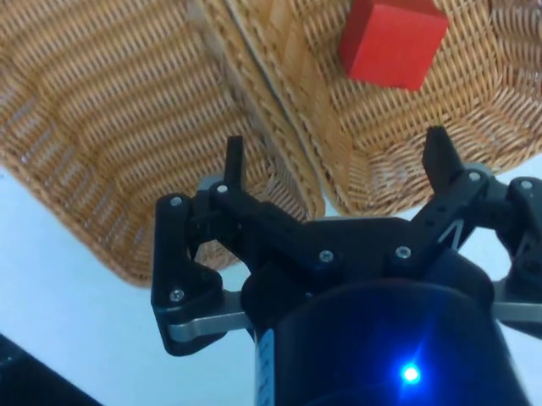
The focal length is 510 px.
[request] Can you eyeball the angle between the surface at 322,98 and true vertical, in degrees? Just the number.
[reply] 21
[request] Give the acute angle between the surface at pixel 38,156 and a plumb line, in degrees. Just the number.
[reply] 24
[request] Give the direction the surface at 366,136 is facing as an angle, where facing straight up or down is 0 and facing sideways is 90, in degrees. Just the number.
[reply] 3
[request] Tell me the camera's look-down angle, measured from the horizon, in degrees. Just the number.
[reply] 50
